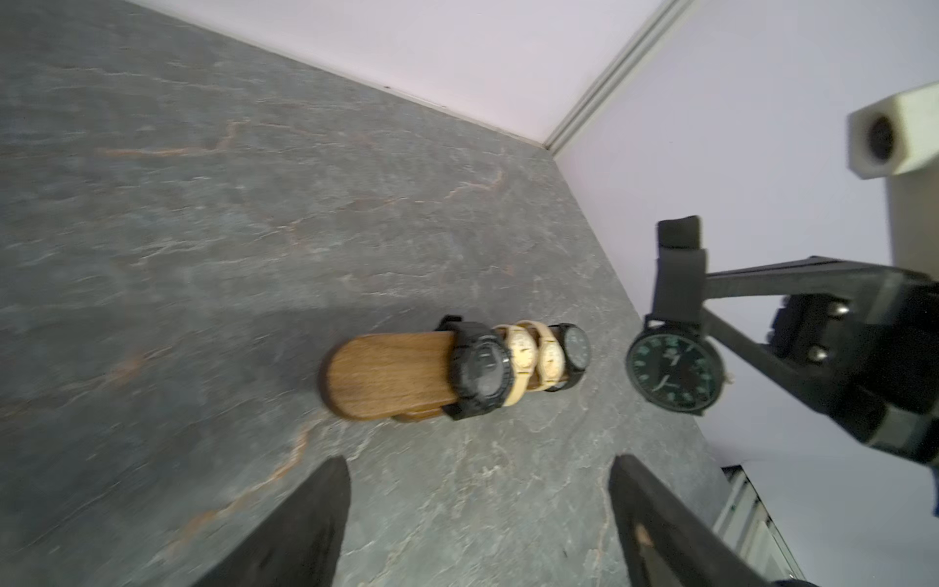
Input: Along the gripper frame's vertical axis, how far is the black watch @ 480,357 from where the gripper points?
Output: The up/down move of the end effector in its own frame that lines it up with the black watch @ 480,357 is 60 millimetres down.
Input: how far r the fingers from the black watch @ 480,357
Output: The Euclidean distance from the gripper fingertips to the black watch @ 480,357 is 143 millimetres.
